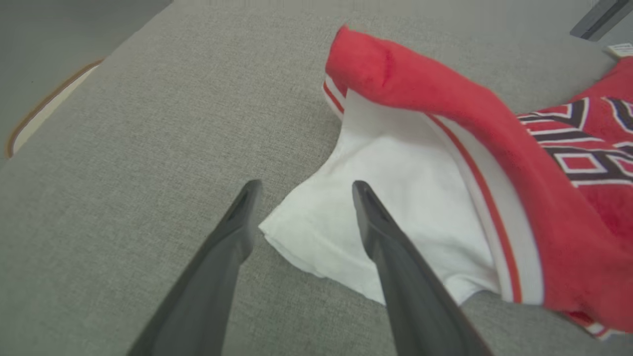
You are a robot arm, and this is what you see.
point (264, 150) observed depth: 0.174 m
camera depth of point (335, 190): 0.141 m
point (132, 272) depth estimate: 0.140 m
